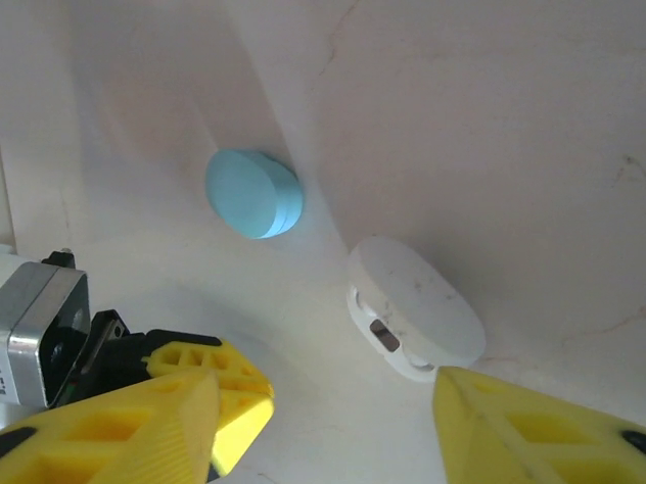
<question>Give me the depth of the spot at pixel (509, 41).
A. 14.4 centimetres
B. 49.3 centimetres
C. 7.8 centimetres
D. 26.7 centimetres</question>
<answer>A. 14.4 centimetres</answer>
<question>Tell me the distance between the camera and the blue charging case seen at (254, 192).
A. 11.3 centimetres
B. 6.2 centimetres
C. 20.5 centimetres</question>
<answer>C. 20.5 centimetres</answer>
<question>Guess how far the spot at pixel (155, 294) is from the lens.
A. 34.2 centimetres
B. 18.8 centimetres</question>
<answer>A. 34.2 centimetres</answer>
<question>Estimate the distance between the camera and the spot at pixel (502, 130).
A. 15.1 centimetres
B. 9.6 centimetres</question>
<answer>A. 15.1 centimetres</answer>
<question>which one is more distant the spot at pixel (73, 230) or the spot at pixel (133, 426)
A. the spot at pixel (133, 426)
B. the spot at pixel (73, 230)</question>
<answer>B. the spot at pixel (73, 230)</answer>
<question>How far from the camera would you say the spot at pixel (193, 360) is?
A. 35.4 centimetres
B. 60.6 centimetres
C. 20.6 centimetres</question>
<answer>C. 20.6 centimetres</answer>
